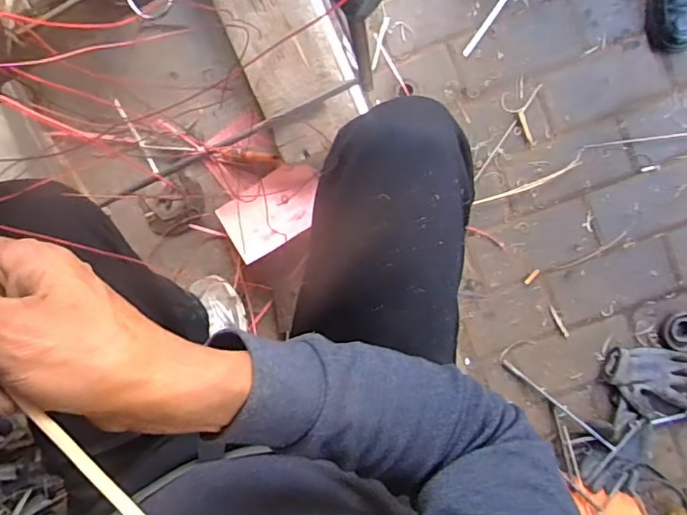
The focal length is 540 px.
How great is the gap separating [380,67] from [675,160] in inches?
23.63

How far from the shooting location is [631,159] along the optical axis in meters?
1.060

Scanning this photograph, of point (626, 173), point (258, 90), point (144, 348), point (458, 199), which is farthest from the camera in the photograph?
point (626, 173)

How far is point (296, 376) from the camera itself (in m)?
0.295

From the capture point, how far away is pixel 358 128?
495 millimetres

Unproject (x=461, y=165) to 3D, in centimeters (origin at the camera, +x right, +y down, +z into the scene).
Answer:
(10.6, -8.3, 49.4)

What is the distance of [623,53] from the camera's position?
106.5 cm

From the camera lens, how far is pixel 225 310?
917 millimetres

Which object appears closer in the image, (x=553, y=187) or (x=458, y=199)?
(x=458, y=199)

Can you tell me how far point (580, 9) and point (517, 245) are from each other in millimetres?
486

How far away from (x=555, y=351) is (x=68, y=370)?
106.1 cm

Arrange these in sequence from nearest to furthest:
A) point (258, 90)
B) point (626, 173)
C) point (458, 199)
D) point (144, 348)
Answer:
point (144, 348) < point (458, 199) < point (258, 90) < point (626, 173)

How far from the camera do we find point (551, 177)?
3.578ft

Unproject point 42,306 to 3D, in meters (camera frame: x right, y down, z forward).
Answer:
(-0.130, 0.021, 0.232)

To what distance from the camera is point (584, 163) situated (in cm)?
108.1

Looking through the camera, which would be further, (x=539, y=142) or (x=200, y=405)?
(x=539, y=142)

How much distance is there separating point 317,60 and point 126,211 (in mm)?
422

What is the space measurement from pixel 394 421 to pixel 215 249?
69.5 cm

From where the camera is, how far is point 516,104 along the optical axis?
43.11 inches

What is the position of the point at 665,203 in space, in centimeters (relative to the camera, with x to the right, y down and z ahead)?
(62.4, -10.5, 106.5)

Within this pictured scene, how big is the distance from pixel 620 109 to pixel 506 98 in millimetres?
217

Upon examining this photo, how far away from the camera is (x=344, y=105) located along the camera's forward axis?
89.0 centimetres

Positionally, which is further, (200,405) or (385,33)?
(385,33)
